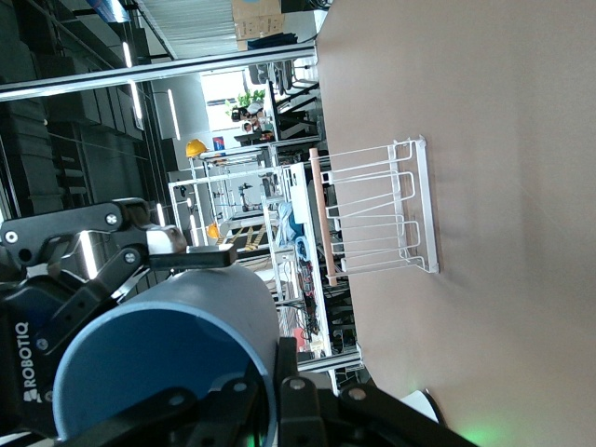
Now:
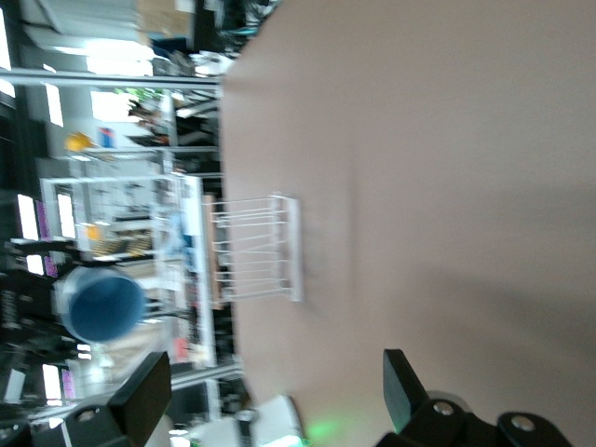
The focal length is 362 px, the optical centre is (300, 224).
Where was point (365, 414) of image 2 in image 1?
[565, 429]
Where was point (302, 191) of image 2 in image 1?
[431, 127]
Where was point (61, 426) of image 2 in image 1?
on the gripper
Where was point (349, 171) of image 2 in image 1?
[513, 62]
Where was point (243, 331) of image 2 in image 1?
[362, 318]
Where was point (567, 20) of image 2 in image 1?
out of view
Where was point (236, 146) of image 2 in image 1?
[339, 110]
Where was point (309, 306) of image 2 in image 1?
[451, 277]
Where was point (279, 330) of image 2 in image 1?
[408, 311]
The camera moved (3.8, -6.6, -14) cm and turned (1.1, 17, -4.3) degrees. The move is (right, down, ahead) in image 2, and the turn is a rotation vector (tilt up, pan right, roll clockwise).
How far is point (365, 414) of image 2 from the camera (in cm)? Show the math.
In image 1: (565, 429)
Lens distortion: small
Corrected for the turn = (565, 429) rotated by (-1.1, -17, 4.3) degrees = (415, 421)
Parallax in x = 415 − 365 = 50 px
Pixels from centre = 415 − 300 = 115 px
Depth = (focal length × move right − pixels from centre × move ahead) ÷ parallax = (362 × 3.8 − 115 × (-14)) ÷ 50 = (1375.6 − (-1610)) ÷ 50 = 2985.6 ÷ 50 = 59.7 cm
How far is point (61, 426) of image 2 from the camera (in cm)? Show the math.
In image 1: it moves with the camera, so can't triangulate
Estimated depth ≈ 10.1 cm
